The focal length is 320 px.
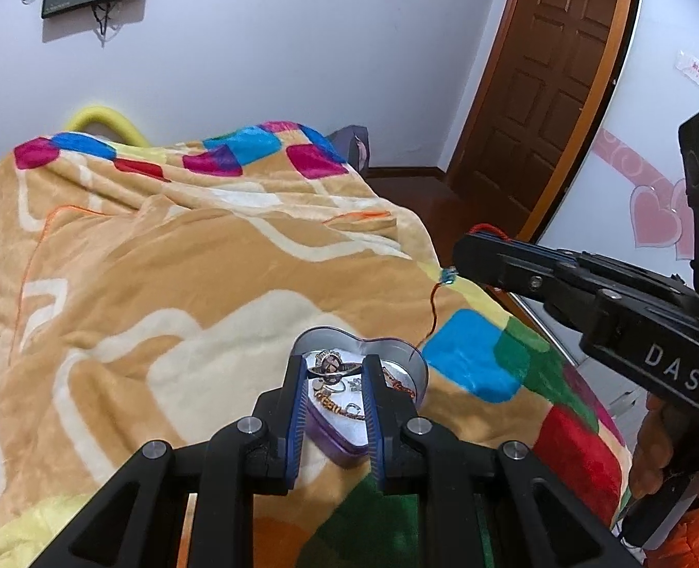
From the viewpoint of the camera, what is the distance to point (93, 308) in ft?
0.689

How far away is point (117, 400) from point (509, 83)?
2162mm

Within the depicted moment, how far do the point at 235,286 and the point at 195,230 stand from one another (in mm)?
78

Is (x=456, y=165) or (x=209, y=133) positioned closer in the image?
(x=209, y=133)

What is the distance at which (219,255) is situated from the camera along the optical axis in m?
0.273

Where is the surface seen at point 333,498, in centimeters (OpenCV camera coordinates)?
(-0.9, 13.6, 16.8)

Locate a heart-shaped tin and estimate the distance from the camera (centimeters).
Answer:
(390, 356), 24.3 centimeters

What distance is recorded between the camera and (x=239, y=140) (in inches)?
24.08

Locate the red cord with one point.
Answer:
[433,310]

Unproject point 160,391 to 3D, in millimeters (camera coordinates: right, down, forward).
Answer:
(-134, 77, 188)

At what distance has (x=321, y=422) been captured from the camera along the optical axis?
0.181 meters

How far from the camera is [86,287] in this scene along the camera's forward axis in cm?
21.8

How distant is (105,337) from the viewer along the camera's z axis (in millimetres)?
199

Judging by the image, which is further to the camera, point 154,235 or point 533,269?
point 154,235

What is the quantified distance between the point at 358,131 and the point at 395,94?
1.497 feet

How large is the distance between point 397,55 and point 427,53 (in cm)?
22.2

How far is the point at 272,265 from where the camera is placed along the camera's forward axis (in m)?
0.289

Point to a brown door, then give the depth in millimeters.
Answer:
(547, 67), 1209 millimeters

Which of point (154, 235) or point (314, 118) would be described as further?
point (314, 118)

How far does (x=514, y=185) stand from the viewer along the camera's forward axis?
167.6cm

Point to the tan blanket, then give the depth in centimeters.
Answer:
(171, 273), 24.5 centimeters
